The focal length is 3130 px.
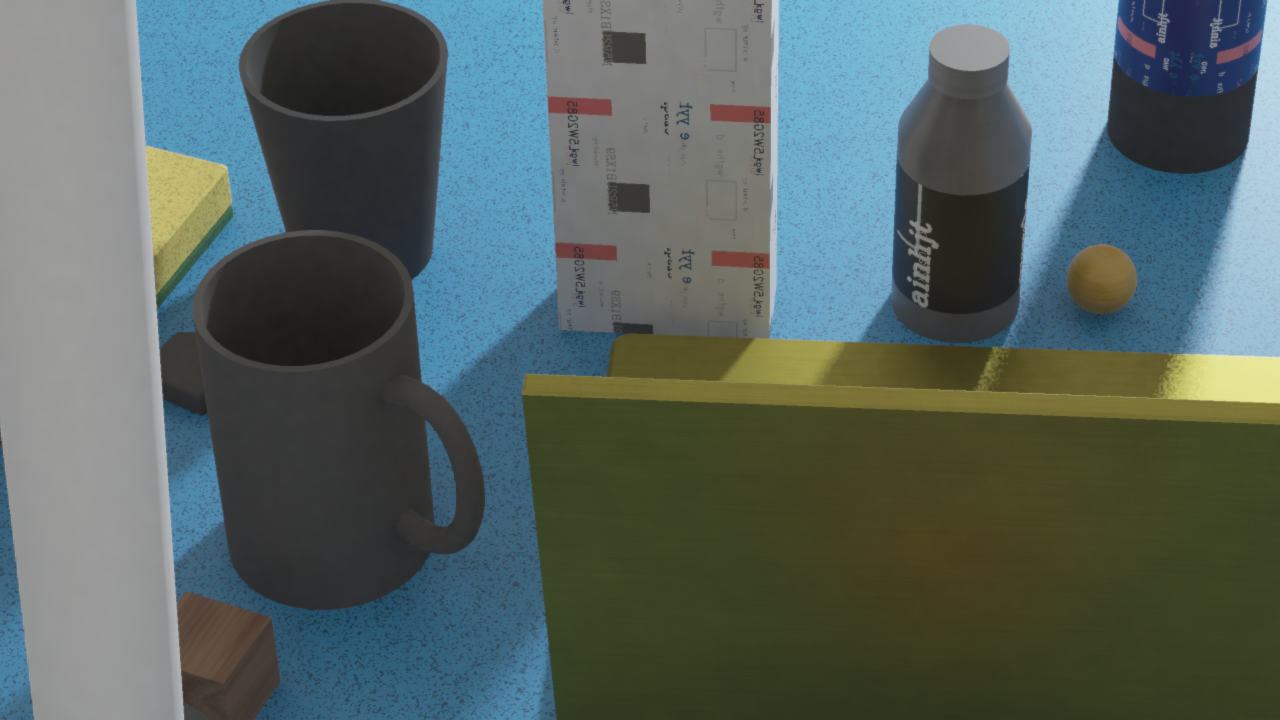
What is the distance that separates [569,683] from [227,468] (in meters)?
0.151

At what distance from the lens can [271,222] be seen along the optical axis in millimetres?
1295

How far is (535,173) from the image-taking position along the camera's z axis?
1316mm

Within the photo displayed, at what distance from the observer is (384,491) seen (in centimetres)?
109.9

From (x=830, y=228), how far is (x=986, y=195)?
0.381ft

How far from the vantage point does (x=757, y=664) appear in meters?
1.024

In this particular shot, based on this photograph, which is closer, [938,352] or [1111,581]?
[1111,581]

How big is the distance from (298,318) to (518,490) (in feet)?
0.356

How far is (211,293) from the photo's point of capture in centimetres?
109.1

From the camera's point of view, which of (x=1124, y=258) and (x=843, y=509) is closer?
(x=843, y=509)

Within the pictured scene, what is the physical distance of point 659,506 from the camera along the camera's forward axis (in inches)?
37.78

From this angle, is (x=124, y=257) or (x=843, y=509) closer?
(x=124, y=257)

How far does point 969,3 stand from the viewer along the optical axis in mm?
1403

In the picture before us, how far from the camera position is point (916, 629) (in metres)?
1.001

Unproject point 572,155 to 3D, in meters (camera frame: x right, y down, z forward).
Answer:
(-0.025, -0.077, 1.180)

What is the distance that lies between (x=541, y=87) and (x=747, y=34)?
24.2 cm

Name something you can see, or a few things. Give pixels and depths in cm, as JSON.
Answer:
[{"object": "cube", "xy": [225, 658], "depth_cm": 106.1}, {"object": "ball", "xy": [1101, 279], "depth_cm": 122.0}]

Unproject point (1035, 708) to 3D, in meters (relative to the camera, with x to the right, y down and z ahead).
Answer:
(0.130, 0.115, 1.032)
